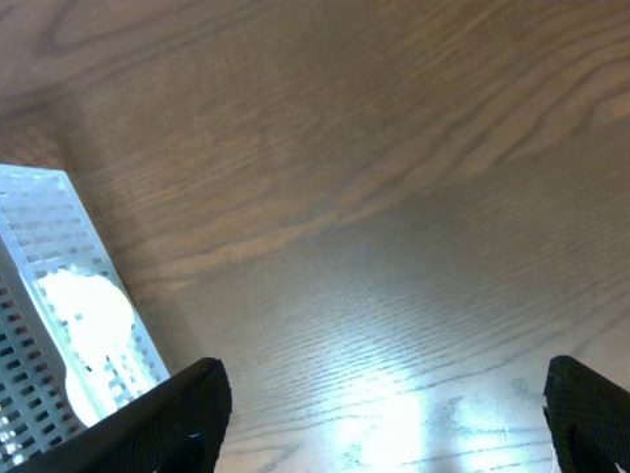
I need to line up with the white basket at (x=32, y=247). How far sideways?
=> 26.6 cm left
How far must the jaws travel forward to reach the level of the white basket?
=> 21.4 cm
